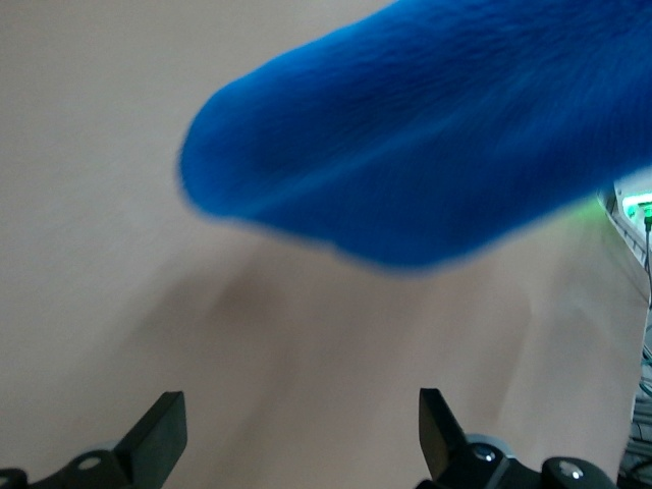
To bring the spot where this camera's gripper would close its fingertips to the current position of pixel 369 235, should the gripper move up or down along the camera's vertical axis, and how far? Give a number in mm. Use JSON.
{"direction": "up", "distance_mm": 69}

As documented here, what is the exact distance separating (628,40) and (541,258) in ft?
1.78

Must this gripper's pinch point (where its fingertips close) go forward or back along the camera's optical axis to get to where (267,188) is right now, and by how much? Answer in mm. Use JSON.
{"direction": "forward", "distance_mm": 35}

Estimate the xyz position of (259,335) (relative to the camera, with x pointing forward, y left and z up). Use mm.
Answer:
(366, 65, -80)

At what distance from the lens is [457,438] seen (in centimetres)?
11.5

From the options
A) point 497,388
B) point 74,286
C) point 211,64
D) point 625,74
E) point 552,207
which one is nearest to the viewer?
point 625,74

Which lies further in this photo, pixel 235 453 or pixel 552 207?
pixel 235 453

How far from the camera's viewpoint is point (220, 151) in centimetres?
18.8

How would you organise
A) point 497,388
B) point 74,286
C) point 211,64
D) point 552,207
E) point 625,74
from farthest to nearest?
point 497,388 → point 211,64 → point 74,286 → point 552,207 → point 625,74

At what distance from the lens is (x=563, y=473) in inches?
3.69

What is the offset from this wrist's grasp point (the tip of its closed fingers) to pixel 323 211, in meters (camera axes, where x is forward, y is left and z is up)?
(0.042, -0.007, 0.082)

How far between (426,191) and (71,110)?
0.970 ft

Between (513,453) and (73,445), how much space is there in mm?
508

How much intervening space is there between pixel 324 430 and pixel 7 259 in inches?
11.85

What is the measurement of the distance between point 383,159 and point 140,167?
24.2 centimetres

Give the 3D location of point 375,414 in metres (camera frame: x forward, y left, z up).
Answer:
(0.418, -0.049, -0.176)

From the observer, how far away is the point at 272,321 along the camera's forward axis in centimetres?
37.6

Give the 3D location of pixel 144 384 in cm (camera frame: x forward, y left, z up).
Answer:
(31.0, 14.6, -10.7)

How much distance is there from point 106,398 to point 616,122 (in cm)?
35.9

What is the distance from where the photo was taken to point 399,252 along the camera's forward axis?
21.5 centimetres

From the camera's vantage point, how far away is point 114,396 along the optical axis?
0.30 m

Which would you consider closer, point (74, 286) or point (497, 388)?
point (74, 286)

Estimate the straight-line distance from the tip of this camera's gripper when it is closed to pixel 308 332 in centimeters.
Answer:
23.0

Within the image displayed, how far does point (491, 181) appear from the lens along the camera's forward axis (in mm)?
188

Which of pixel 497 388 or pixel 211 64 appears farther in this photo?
pixel 497 388

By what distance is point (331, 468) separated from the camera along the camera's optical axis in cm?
38.2

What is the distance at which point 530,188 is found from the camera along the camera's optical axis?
0.19 metres
